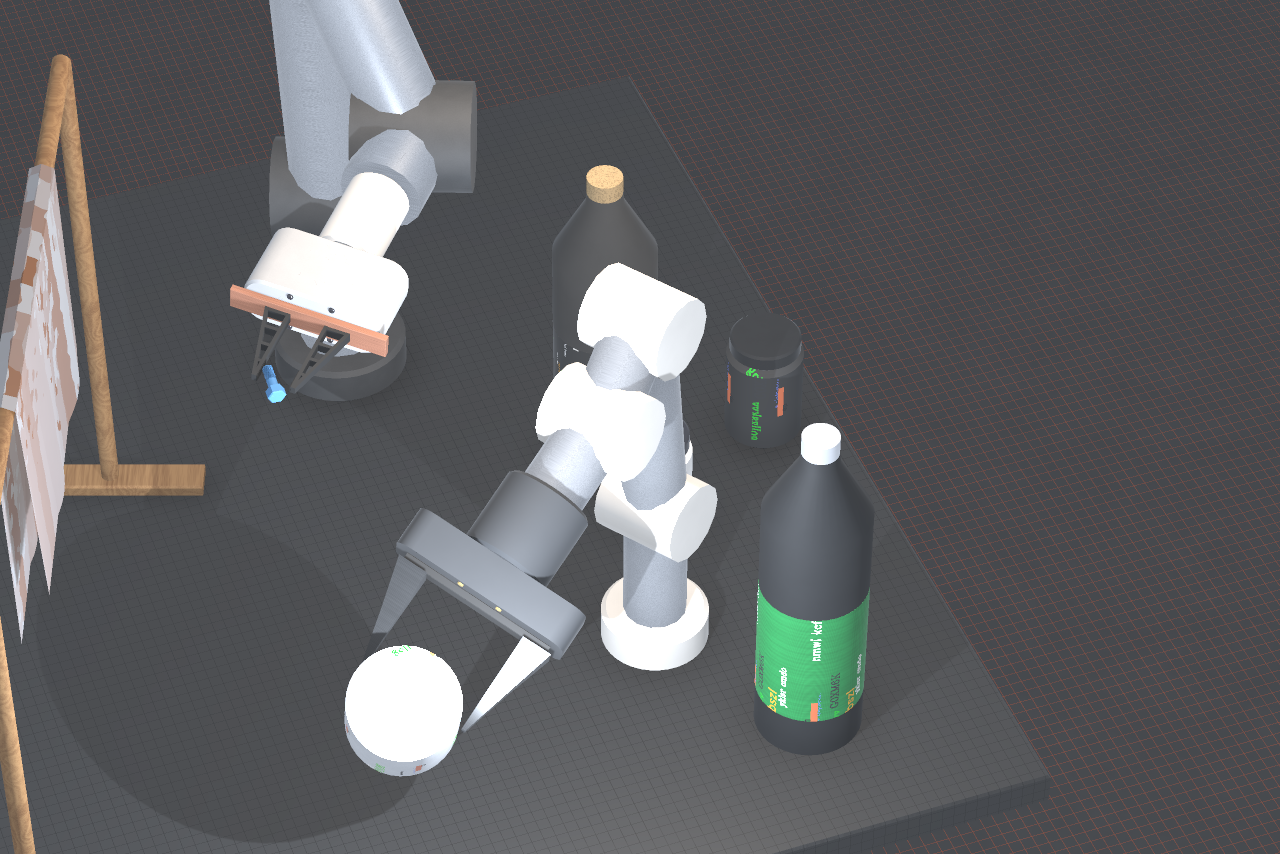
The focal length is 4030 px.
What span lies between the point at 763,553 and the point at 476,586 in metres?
0.25

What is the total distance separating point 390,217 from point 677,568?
0.38 metres

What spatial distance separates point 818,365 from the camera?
4796 millimetres

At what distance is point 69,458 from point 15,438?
1.687 ft

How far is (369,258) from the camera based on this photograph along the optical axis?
3.09 metres

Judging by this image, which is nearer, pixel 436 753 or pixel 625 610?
pixel 436 753

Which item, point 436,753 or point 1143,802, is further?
point 1143,802

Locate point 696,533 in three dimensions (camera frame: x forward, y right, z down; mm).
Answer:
(3233, 45, 85)

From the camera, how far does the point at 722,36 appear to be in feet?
17.26

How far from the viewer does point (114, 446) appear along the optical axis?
3430 mm

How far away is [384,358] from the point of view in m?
3.53

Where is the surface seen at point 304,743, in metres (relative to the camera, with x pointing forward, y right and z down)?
(3.247, -0.270, 0.255)

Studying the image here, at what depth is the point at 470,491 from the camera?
11.355 ft

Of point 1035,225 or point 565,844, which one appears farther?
point 1035,225

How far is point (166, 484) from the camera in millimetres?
3448

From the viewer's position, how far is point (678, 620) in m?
3.30

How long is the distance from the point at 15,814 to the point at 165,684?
38.8 cm

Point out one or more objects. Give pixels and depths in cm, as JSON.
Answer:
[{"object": "bottle", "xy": [813, 600], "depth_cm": 311.9}, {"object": "bolt", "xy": [273, 387], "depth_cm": 301.7}]
